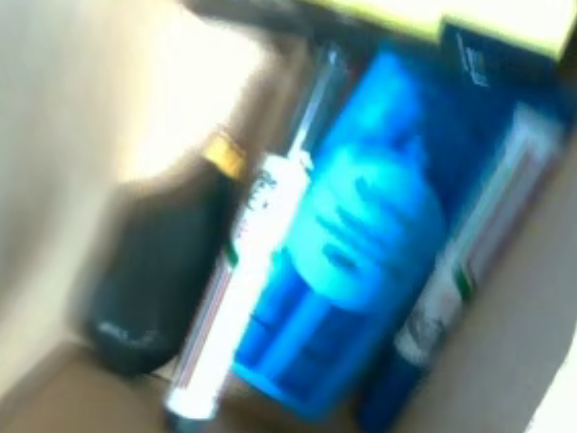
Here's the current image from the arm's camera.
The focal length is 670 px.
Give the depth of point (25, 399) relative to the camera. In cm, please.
21.5 cm.
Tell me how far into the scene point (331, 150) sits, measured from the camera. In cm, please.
22.9 cm.
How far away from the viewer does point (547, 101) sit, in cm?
21.4 cm.
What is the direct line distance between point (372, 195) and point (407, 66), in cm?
4.4 cm.
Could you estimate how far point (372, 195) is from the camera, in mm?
227 mm.
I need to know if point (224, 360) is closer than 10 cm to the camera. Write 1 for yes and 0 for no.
0
